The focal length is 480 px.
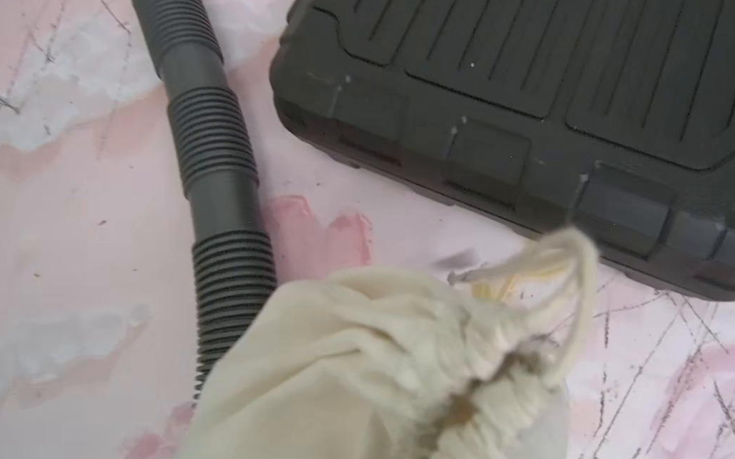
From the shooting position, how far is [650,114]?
8.17 inches

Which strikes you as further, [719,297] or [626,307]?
[626,307]

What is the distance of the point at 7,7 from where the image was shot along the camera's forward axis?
45.2 centimetres

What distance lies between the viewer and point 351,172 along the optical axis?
1.060 ft

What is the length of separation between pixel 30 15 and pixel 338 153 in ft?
1.105

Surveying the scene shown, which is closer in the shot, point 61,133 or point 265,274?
point 265,274

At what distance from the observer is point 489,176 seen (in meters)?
0.229

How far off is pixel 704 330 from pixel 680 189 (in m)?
0.098

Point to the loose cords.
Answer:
[550,266]

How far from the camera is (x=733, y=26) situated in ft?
0.689

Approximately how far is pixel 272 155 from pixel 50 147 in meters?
0.182

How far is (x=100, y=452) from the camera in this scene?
31.3 centimetres

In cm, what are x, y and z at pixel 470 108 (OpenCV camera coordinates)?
(5.2, -5.6, 23.1)

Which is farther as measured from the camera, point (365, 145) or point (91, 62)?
point (91, 62)

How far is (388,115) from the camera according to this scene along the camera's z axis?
0.244 meters

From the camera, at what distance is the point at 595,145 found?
0.210m

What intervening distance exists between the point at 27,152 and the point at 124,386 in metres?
0.198

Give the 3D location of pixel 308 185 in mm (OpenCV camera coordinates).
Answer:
(-37, -28, 328)
